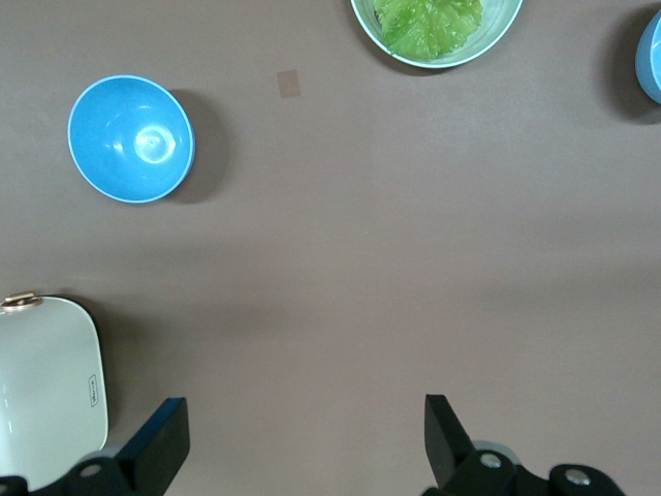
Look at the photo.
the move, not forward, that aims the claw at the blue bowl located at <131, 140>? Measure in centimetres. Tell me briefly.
About 23.0 centimeters left and 16.8 centimeters up.
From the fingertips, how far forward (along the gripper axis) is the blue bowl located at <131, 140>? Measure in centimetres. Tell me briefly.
About 32.3 centimeters along the axis.
